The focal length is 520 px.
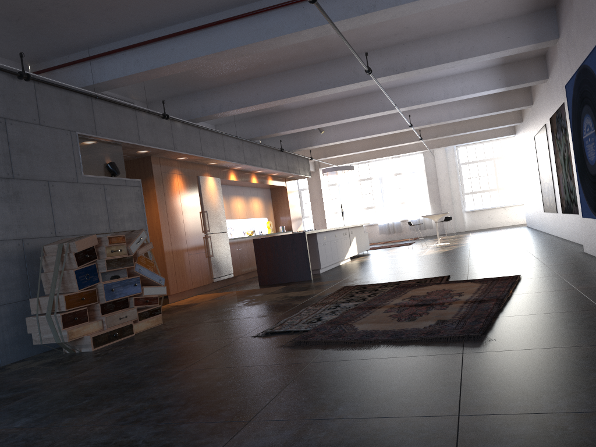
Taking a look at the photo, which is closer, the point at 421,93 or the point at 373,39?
the point at 373,39

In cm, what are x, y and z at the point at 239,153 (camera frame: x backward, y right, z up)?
(-1188, -186, 188)

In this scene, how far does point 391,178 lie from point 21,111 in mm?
18551

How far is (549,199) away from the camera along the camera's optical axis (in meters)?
13.0

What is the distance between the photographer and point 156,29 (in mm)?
7015

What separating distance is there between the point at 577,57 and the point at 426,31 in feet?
7.93

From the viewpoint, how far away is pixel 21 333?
573 centimetres

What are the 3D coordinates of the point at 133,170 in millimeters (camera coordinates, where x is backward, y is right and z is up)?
(-9477, -3428, 1187)

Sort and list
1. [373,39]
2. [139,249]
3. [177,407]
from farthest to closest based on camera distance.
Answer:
[373,39] > [139,249] > [177,407]

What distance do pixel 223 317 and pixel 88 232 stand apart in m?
2.16

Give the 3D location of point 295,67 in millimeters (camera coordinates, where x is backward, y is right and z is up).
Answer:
(-9419, -441, 3062)

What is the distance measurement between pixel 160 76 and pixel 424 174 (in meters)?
17.1

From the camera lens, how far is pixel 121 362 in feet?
15.7

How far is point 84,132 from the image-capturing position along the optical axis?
279 inches

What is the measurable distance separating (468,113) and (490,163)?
8842mm

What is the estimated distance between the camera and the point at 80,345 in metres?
5.65

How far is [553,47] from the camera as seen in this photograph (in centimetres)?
999

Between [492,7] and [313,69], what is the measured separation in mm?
3181

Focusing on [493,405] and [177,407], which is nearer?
[493,405]

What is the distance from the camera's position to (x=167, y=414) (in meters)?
3.10

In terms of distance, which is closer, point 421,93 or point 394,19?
point 394,19

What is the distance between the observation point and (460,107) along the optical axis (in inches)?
561

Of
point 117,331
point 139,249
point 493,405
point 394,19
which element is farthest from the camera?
point 394,19
